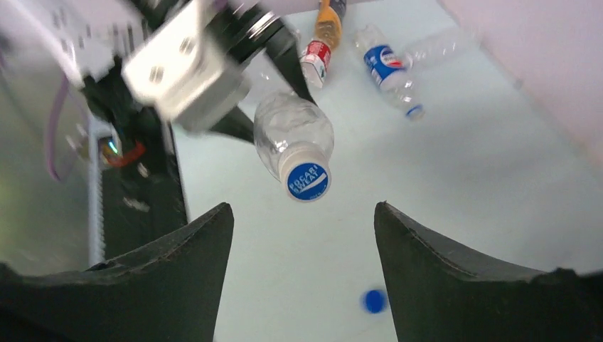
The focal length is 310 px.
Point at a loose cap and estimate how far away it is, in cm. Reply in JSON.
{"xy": [372, 301], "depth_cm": 41.4}
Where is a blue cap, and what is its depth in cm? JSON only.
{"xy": [307, 179], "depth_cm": 17.9}
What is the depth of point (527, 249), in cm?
46.9
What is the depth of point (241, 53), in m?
0.14
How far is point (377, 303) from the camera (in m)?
0.41
